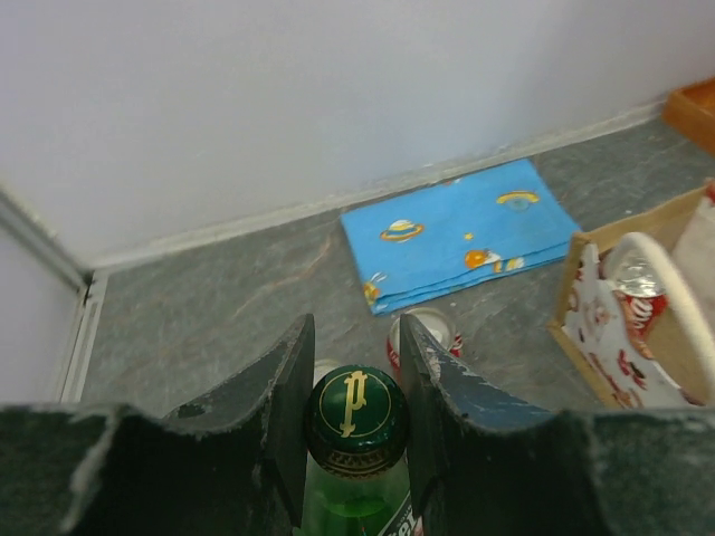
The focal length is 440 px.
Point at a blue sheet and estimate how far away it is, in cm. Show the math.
Position in the image: (426, 245)
Opposite edges: (356, 265), (558, 203)
Span in pixels = sqrt((558 - 356)**2 + (265 - 203)**2) = 211 px
Actual span ~ 28.5 cm
Depth = focal length * actual span / span in pixels = 440 * 28.5 / 211 = 59.4 cm
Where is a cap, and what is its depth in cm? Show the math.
Position in the image: (355, 412)
Opposite edges: (356, 365), (356, 478)
Span in pixels = 478 - 365 = 113 px
Actual span ~ 2.8 cm
Depth = focal length * actual span / span in pixels = 440 * 2.8 / 113 = 10.9 cm
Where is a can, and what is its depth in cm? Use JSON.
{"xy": [436, 321], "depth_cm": 37.8}
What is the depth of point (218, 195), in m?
0.628
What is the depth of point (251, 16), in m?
0.470
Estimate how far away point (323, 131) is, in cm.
58.4
